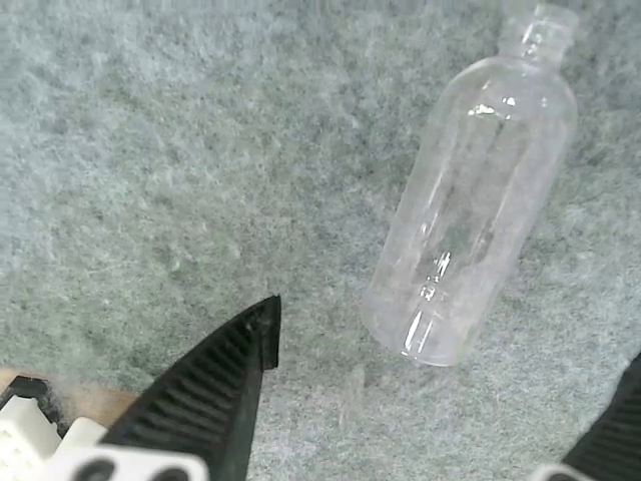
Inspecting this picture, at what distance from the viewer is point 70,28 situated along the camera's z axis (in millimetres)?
149

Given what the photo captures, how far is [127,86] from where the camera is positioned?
0.511ft

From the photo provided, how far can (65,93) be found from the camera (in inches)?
6.14

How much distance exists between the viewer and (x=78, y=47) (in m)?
0.151

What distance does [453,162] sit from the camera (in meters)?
0.169

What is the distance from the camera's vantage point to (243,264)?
7.11 inches

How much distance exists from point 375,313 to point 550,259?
0.075 metres

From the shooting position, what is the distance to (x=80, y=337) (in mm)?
191

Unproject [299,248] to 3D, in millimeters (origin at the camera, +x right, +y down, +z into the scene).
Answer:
(-12, 2, 179)

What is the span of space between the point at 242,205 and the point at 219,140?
1.00 inches

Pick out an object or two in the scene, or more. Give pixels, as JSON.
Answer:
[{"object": "uncapped clear bottle", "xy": [476, 210]}]

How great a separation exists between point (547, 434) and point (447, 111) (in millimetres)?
166

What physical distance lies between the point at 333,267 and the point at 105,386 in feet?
0.376

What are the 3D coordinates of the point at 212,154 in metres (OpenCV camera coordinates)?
(-0.042, -0.032, 0.165)

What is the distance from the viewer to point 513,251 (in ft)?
0.603
